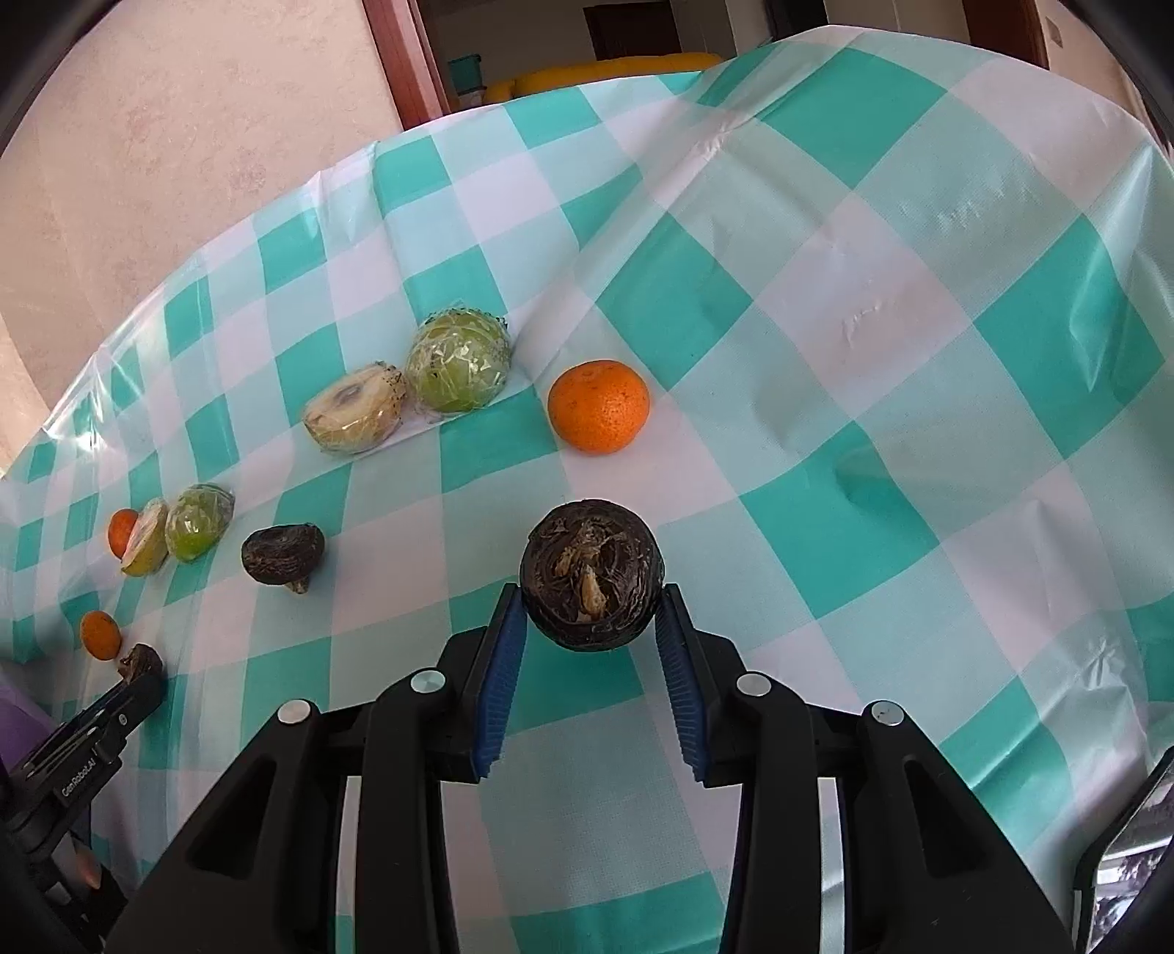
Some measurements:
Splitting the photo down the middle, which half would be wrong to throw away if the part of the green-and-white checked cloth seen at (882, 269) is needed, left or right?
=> right
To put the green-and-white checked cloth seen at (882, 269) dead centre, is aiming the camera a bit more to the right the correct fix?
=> yes
